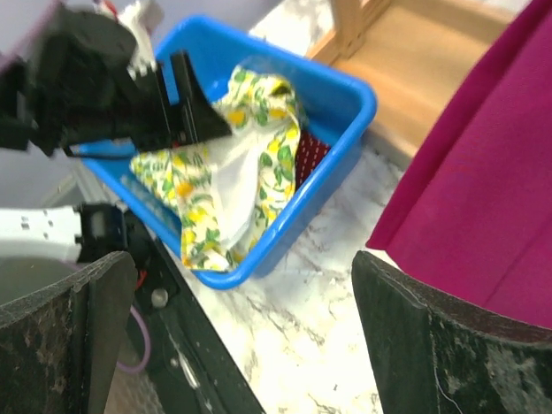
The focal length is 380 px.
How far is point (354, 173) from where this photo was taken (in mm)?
570

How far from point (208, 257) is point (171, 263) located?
0.623 feet

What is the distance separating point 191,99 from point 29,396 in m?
0.37

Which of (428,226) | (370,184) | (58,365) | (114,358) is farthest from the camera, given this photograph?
(370,184)

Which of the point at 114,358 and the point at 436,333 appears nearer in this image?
the point at 436,333

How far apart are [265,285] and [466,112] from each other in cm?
39.8

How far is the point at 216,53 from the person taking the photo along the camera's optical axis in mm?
662

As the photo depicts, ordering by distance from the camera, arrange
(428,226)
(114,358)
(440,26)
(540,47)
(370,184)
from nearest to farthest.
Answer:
(114,358) → (540,47) → (428,226) → (370,184) → (440,26)

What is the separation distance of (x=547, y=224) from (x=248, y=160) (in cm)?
35.7

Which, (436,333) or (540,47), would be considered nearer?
(436,333)

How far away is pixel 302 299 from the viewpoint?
0.53m

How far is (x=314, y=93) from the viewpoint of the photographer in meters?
0.55

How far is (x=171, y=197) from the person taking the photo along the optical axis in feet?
1.92

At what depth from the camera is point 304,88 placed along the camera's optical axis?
55.3cm

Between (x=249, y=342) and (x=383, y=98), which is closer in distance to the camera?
(x=249, y=342)

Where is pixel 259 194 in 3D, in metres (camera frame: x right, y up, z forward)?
(-0.022, 0.017, 0.501)

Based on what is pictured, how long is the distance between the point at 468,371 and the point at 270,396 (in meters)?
0.48

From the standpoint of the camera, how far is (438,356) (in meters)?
0.08

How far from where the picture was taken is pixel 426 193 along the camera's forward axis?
9.70 inches

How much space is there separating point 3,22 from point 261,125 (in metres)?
0.42

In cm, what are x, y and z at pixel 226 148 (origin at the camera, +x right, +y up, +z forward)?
(-6.7, 7.8, 50.9)

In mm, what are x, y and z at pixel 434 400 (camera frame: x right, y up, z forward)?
(33, -40, 81)

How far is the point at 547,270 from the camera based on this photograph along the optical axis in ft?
0.67
